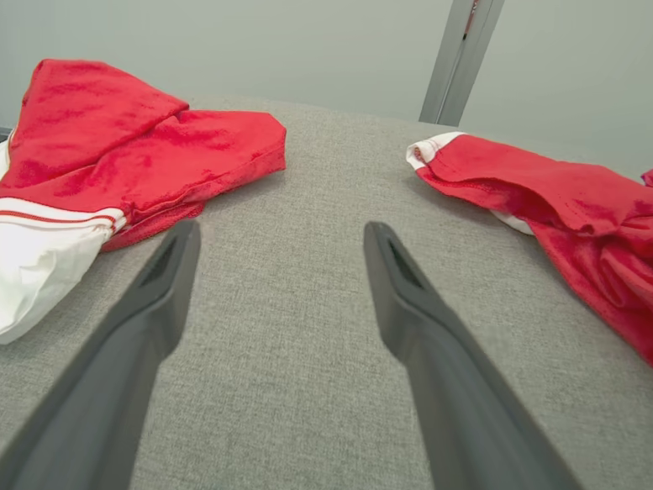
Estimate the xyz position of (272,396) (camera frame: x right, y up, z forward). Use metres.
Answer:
(-0.025, -0.070, 0.194)

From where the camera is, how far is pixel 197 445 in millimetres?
175

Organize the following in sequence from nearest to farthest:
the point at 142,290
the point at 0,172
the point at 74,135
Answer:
the point at 142,290
the point at 74,135
the point at 0,172

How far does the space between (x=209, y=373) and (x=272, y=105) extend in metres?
0.33

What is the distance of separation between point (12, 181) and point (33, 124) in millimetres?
52

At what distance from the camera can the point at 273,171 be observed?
294 mm

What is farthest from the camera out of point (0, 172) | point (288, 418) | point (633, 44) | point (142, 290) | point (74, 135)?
point (633, 44)

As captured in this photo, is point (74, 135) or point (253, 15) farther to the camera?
point (253, 15)

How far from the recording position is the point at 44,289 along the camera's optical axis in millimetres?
178

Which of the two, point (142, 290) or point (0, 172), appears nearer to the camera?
point (142, 290)

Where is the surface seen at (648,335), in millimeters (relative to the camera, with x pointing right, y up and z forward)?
(168, -47, 239)

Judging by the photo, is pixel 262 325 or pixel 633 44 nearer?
pixel 262 325

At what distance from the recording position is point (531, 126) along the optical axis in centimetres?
76.0

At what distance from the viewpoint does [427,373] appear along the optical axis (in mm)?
76

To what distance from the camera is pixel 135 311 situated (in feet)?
0.24

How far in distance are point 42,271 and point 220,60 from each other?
651mm

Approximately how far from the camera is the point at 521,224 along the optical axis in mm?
297

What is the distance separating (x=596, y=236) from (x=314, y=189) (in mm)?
178

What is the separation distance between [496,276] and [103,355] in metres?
0.25

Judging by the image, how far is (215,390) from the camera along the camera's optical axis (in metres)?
0.19

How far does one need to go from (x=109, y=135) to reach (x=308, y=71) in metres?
0.53

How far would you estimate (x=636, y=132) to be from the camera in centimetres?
75.2

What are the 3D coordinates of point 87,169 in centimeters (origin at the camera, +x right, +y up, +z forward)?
(-15.7, 4.9, 25.0)
